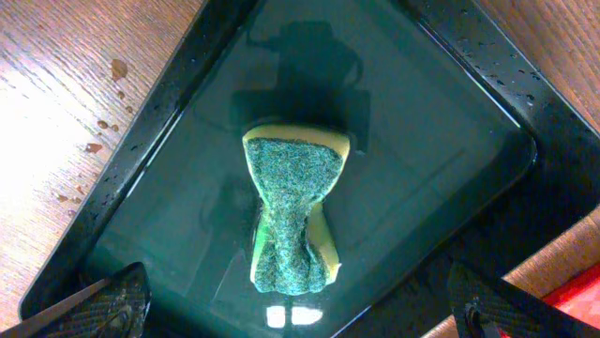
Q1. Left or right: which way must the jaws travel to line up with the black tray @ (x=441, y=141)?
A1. right

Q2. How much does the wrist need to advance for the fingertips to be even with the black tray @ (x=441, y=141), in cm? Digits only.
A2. 9.2

